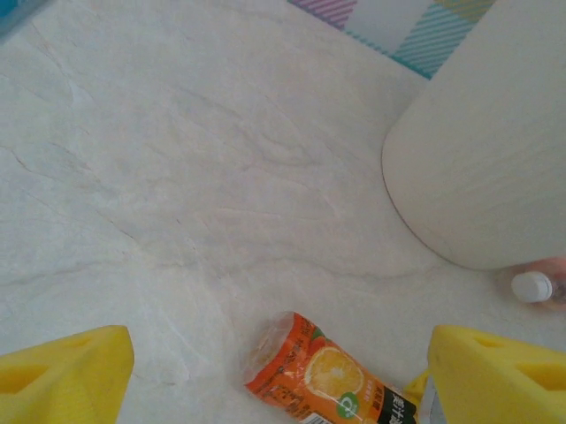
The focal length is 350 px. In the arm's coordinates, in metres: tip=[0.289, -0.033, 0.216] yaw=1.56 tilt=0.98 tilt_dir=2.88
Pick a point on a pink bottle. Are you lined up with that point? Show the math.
Pink bottle: at (539, 283)
Going straight down, the gripper lands at: (190, 375)
Error right in the image ≈ 0.328 m
Error up in the image ≈ 0.083 m
Image right, in the arm's axes = (cos(yaw), sin(yaw)) = (cos(1.56), sin(1.56)) = (0.011, 1.000)
Image up, in the arm's axes = (-sin(yaw), cos(yaw)) = (-1.000, 0.011)
Move = error right × image right + error up × image up = 0.328 × (0.011, 1.000) + 0.083 × (-1.000, 0.011) = (-0.079, 0.329) m
Target = tip + move = (0.289, -0.033) + (-0.079, 0.329) = (0.210, 0.296) m
Length of the move = √((-0.079)² + 0.329²) = 0.338 m
Lined up (within 0.02 m)? 0.338 ≥ 0.02, so no
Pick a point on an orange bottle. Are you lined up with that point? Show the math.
Orange bottle: at (297, 370)
Going straight down, the gripper lands at: (190, 375)
Error right in the image ≈ 0.061 m
Error up in the image ≈ 0.001 m
Image right, in the arm's axes = (cos(yaw), sin(yaw)) = (cos(1.56), sin(1.56)) = (0.011, 1.000)
Image up, in the arm's axes = (-sin(yaw), cos(yaw)) = (-1.000, 0.011)
Move = error right × image right + error up × image up = 0.061 × (0.011, 1.000) + 0.001 × (-1.000, 0.011) = (0.000, 0.061) m
Target = tip + move = (0.289, -0.033) + (0.000, 0.061) = (0.289, 0.028) m
Length of the move = √(0.000² + 0.061²) = 0.061 m
Lined up (within 0.02 m)? 0.061 ≥ 0.02, so no
